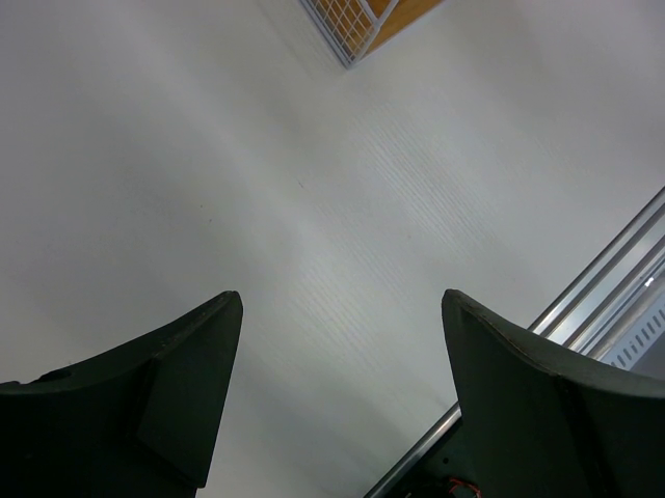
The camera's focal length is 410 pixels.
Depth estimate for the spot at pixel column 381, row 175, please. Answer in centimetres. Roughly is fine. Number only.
39
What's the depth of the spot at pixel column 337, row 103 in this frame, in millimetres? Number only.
374
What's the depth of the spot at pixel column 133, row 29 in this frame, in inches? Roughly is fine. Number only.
13
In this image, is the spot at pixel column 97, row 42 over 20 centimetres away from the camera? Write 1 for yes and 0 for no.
1
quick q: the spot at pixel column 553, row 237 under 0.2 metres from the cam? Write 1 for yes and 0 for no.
0
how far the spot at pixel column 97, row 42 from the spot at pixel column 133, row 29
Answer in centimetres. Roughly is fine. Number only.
3
